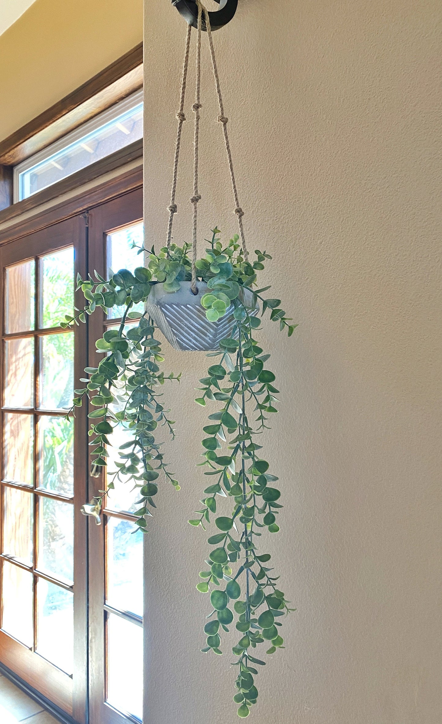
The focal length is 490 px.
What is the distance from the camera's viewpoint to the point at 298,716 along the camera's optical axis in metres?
0.87

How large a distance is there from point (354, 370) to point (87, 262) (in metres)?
1.26

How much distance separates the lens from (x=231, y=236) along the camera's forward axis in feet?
3.32

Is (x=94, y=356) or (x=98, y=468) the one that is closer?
(x=98, y=468)

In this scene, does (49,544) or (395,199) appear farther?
(49,544)

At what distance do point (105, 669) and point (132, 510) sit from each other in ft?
1.91

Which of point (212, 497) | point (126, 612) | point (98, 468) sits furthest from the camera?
point (126, 612)

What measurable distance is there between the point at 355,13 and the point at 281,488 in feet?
2.78

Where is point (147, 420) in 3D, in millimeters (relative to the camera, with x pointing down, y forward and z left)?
(108, 899, 136)

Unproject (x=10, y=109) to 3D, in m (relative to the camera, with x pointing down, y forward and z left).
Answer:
(-1.11, 2.13, 0.92)

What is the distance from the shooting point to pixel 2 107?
2.18 m

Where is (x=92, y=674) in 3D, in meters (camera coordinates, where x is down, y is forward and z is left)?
(1.09, 1.69, 0.45)

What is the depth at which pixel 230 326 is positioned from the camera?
0.76 metres

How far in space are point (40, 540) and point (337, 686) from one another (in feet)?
5.12

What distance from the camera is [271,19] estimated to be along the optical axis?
37.4 inches

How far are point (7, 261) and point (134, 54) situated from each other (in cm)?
115

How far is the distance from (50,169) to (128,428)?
1.69 meters

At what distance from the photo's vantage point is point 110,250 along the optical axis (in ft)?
5.64

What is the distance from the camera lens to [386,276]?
793mm

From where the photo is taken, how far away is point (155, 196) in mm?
1179

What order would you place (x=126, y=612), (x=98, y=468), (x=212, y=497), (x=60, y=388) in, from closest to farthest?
1. (x=212, y=497)
2. (x=98, y=468)
3. (x=126, y=612)
4. (x=60, y=388)

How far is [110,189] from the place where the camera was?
165cm
